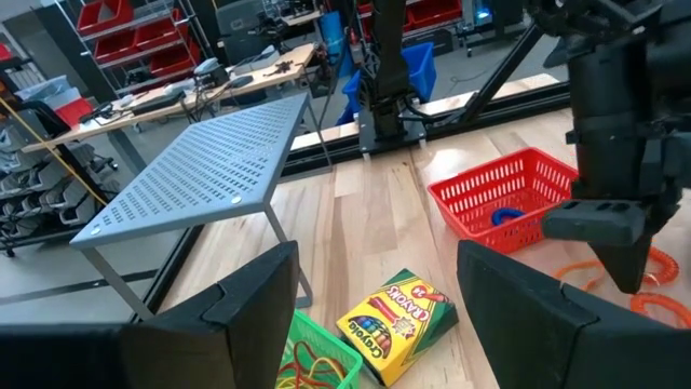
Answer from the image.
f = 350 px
- Operator check: the red tray at (522, 183) left or right of TCP?
A) left
B) right
- B)
- End effector frame, image vertical: up or down toward the yellow crayon box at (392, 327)?
A) up
B) down
- B)
- Should the end effector go left or right so it's aligned with the yellow crayon box?
A) right
B) left
- A)
- What's the forward offset of the yellow crayon box from the fingertips along the tool axis?
A) 43.1 centimetres
B) 17.1 centimetres
C) 27.2 centimetres
- B)
- What is the depth gap between the gripper fingertips and the red tray at (522, 183), along the approach direction only?
A) 35.3 centimetres
B) 18.9 centimetres
- A)
